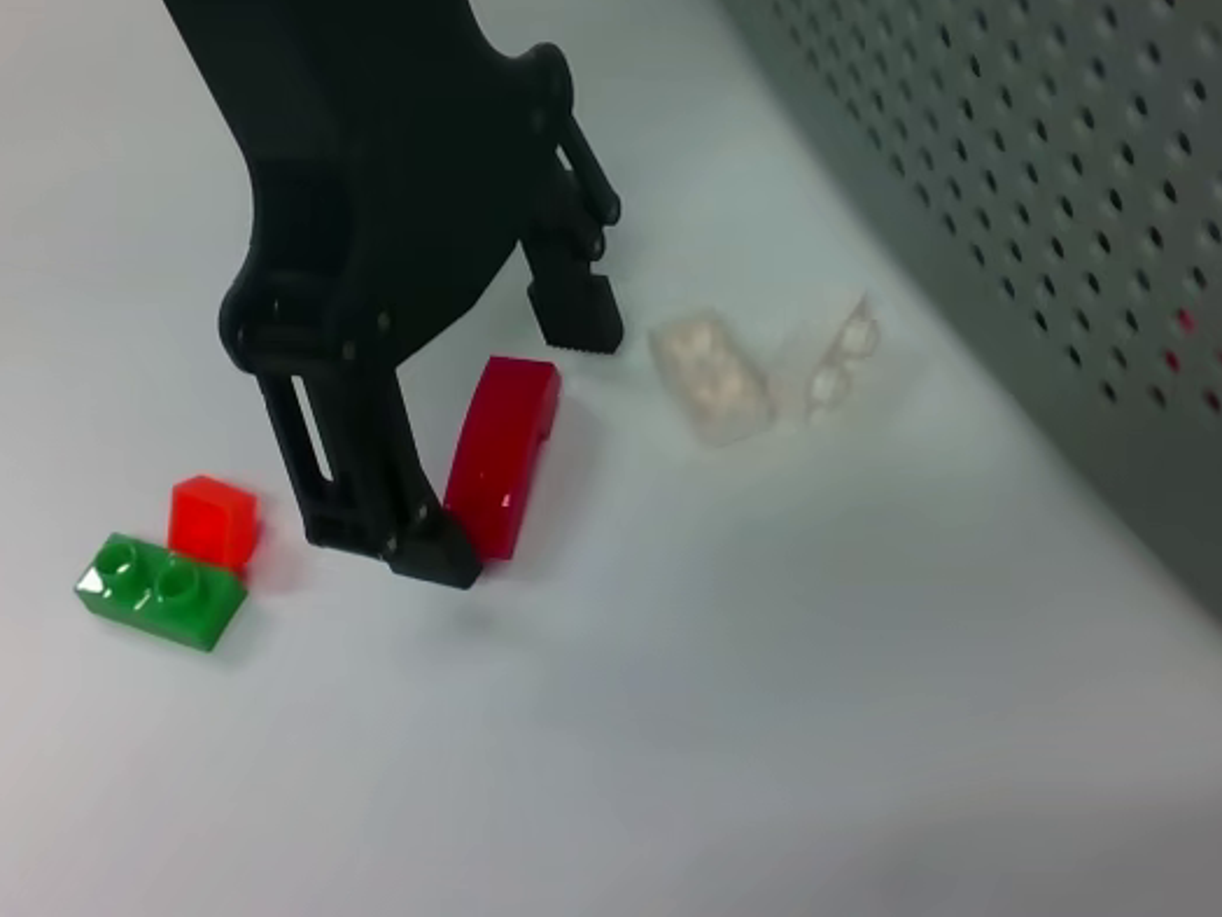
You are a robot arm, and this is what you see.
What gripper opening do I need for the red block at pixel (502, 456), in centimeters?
1.7 centimeters
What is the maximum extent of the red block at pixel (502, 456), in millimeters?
44 millimeters
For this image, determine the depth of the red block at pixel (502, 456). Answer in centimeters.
30.0 centimeters
